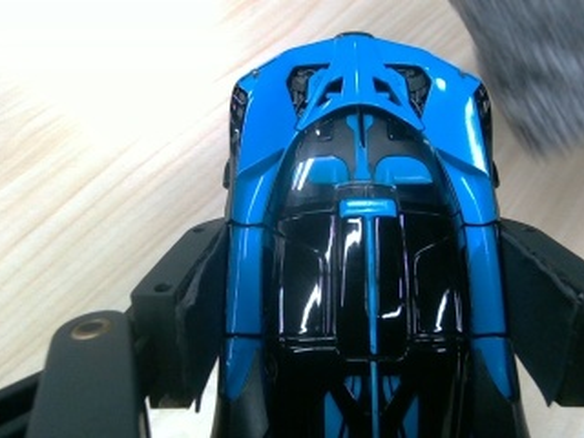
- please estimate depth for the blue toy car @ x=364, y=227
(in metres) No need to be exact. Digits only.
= 0.08
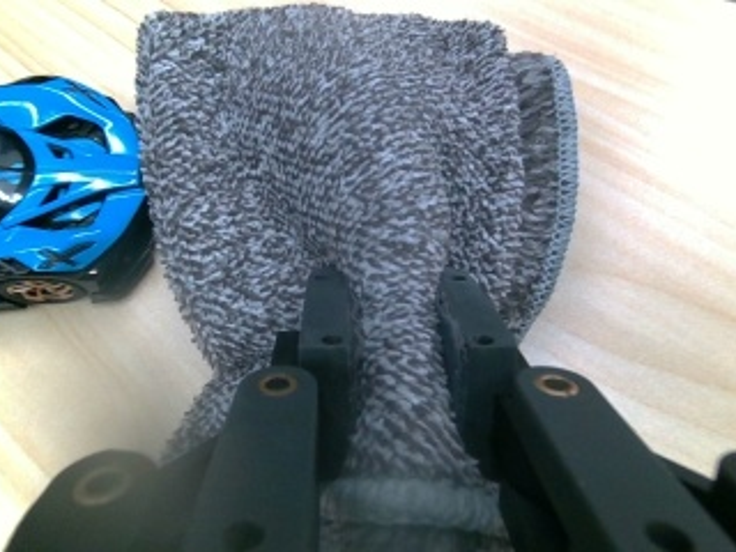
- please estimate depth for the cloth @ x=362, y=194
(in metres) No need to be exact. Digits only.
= 0.10
